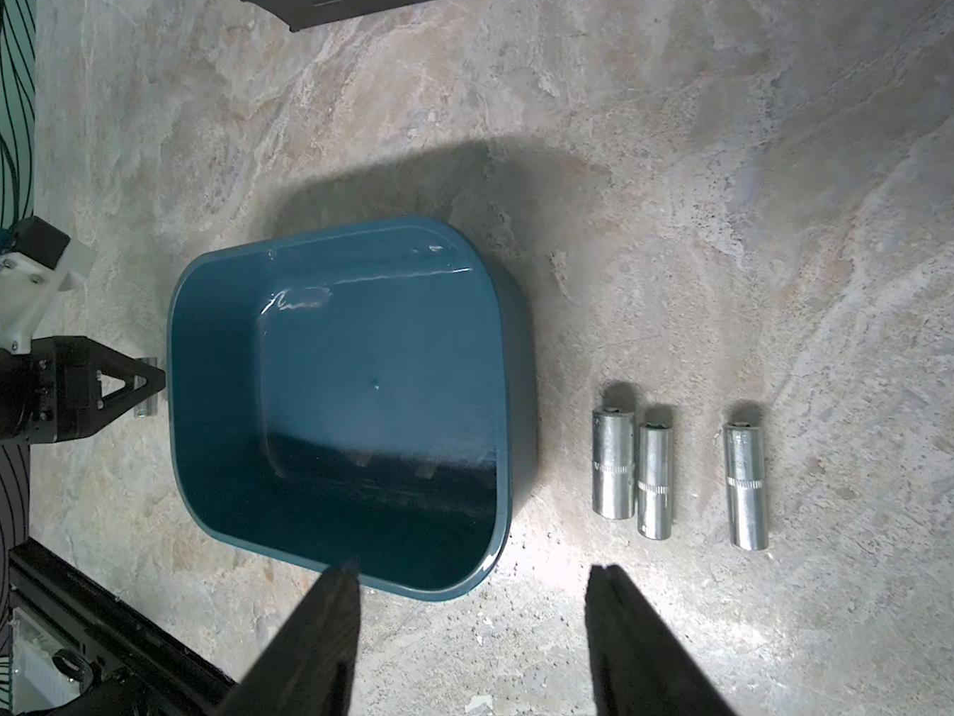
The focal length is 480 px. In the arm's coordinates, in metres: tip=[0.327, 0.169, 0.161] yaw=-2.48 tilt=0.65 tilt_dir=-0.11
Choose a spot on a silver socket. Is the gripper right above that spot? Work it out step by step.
Silver socket: at (615, 435)
Going straight down, the gripper lands at: (612, 431)
Offset right in the picture ≈ 0.001 m
Offset up in the picture ≈ -0.002 m
Picture right, in the arm's axes = (cos(yaw), sin(yaw)) = (cos(-2.48), sin(-2.48)) = (-0.789, -0.614)
Picture up, in the arm's axes = (-sin(yaw), cos(yaw)) = (0.614, -0.789)
Move = offset right × picture right + offset up × picture up = 0.001 × (-0.789, -0.614) + (-0.002) × (0.614, -0.789) = (-0.002, 0.001) m
Target = tip + move = (0.327, 0.169) + (-0.002, 0.001) = (0.325, 0.170) m
Distance to move = √((-0.002)² + 0.001²) = 0.002 m
Lined up (within 0.02 m)? 0.002 < 0.02, so yes
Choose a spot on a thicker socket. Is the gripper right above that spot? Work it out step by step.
Thicker socket: at (743, 438)
Going straight down, the gripper lands at: (612, 431)
Offset right in the picture ≈ 0.051 m
Offset up in the picture ≈ 0.002 m
Picture right, in the arm's axes = (cos(yaw), sin(yaw)) = (cos(-2.48), sin(-2.48)) = (-0.789, -0.614)
Picture up, in the arm's axes = (-sin(yaw), cos(yaw)) = (0.614, -0.789)
Move = offset right × picture right + offset up × picture up = 0.051 × (-0.789, -0.614) + 0.002 × (0.614, -0.789) = (-0.039, -0.033) m
Target = tip + move = (0.327, 0.169) + (-0.039, -0.033) = (0.288, 0.136) m
Distance to move = √((-0.039)² + (-0.033)²) = 0.051 m
Lined up (within 0.02 m)? 0.051 ≥ 0.02, so no
